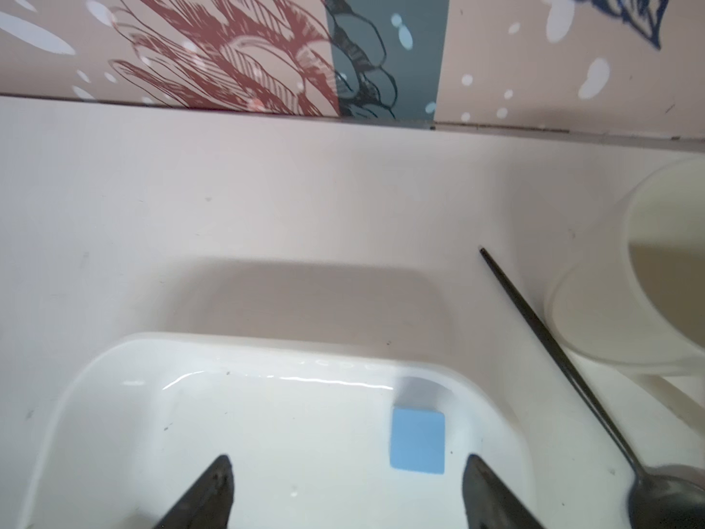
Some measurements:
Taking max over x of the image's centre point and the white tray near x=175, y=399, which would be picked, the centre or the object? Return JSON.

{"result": "the centre"}

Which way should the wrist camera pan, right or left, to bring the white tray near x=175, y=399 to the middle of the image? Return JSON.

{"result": "left"}

